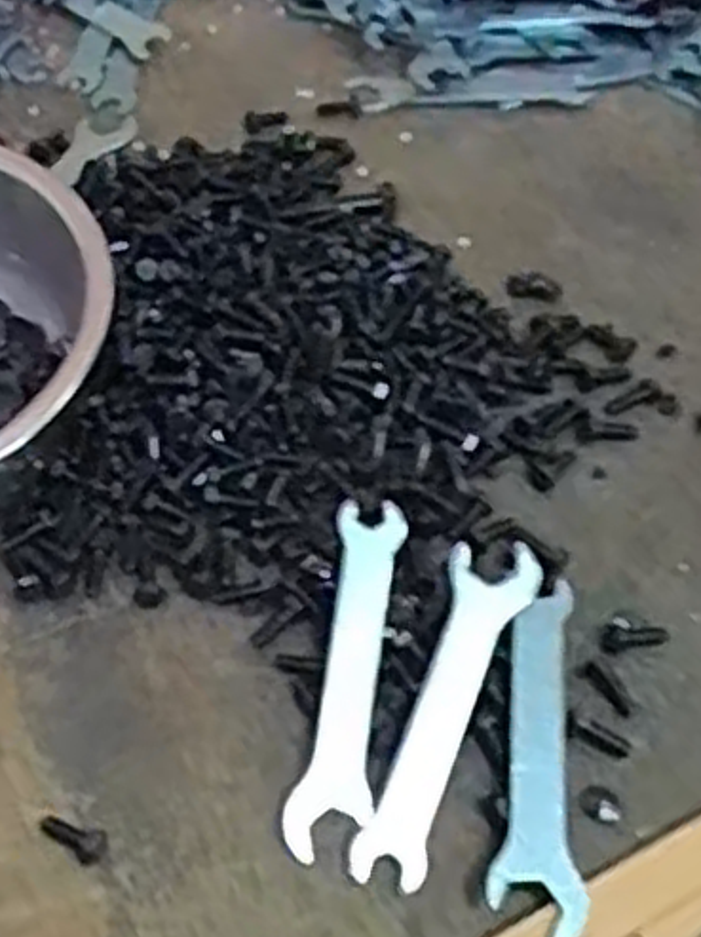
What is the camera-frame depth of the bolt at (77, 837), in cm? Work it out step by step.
Opposite edges: (39, 830), (108, 850)
Physical span parallel to the image plane: about 2.1 cm
Span in the image = sqrt((108 - 39)^2 + (850 - 830)^2) = 72 px
Focal length: about 1210 px
Depth = focal length * physical span / span in the image = 1210 * 2.1 / 72 = 35.3 cm
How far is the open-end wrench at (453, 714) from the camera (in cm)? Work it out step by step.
Opposite edges: (520, 543), (400, 890)
Physical span parallel to the image plane: about 11.3 cm
Span in the image = sqrt((520 - 400)^2 + (890 - 543)^2) = 367 px
Depth = focal length * physical span / span in the image = 1210 * 11.3 / 367 = 37.3 cm
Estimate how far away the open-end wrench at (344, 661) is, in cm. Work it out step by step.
Opposite edges: (383, 504), (315, 859)
Physical span parallel to the image plane: about 11.3 cm
Span in the image = sqrt((383 - 315)^2 + (859 - 504)^2) = 361 px
Depth = focal length * physical span / span in the image = 1210 * 11.3 / 361 = 37.9 cm
